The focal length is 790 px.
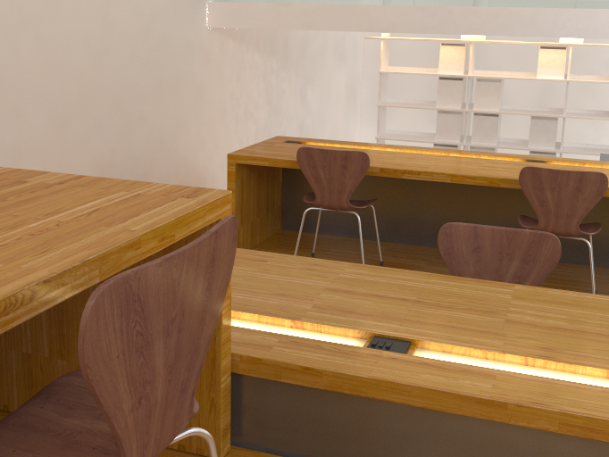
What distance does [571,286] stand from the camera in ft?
13.7

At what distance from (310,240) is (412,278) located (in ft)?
8.44

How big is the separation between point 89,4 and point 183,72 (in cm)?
145

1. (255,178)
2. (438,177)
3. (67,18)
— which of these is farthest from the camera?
(67,18)

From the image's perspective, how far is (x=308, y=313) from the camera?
2037 millimetres

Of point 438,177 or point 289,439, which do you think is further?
point 438,177

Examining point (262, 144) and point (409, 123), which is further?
point (409, 123)

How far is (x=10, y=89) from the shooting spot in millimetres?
4672

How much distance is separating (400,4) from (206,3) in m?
1.73

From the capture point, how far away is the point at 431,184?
4.73 meters

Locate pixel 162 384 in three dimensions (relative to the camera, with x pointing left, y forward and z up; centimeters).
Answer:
(18, 102, -20)

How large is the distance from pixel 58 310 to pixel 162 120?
15.6 ft

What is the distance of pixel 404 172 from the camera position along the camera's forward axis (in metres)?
4.02

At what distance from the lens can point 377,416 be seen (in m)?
1.72

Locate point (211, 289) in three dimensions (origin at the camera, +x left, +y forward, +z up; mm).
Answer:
(128, 1090, -84)

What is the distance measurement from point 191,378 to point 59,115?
4.38m

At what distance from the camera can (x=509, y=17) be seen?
613 cm

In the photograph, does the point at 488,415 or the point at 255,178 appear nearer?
the point at 488,415

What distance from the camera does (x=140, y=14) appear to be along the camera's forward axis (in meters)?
5.93

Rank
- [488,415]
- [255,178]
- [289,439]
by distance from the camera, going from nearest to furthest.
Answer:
[488,415]
[289,439]
[255,178]

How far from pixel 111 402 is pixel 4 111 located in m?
4.15

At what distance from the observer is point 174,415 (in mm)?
1093

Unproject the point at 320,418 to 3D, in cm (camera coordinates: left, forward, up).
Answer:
(-3, 177, -42)
